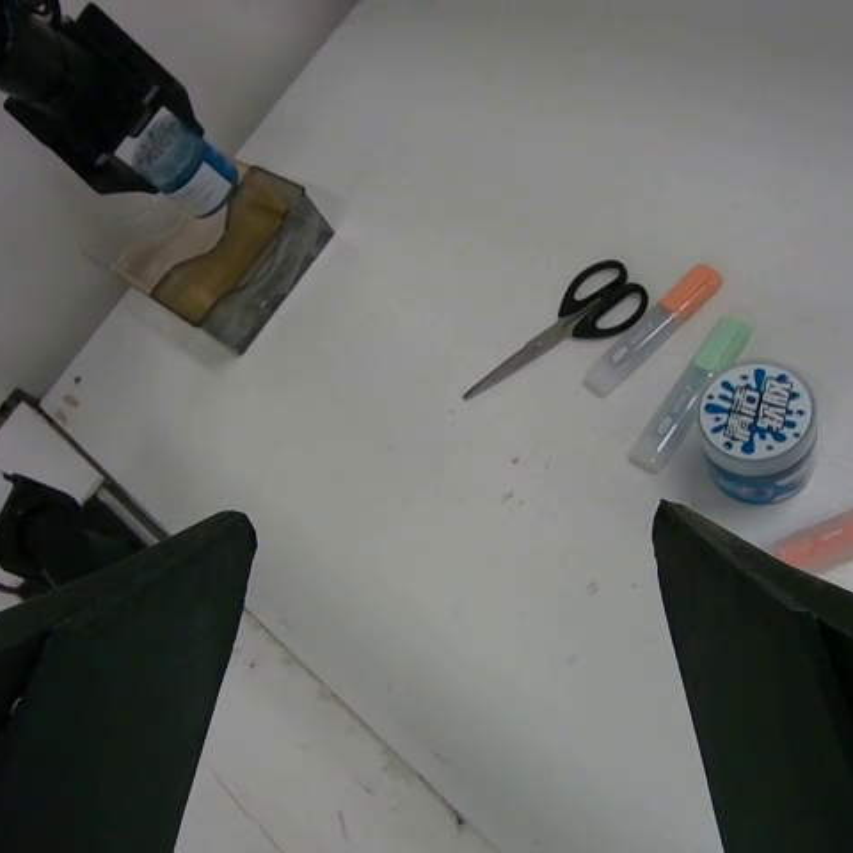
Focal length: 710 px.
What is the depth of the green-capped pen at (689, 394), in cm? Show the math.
Real size ≈ 12.1 cm
Edges: (640, 468), (740, 319)
Size in the image = √((740 - 640)² + (468 - 319)²) = 179 px
Distance = focal length · real size / size in the image = 710 · 12.1 / 179 = 48.0 cm
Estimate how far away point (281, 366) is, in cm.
63.4
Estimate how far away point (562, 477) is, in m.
0.49
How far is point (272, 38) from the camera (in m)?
0.81
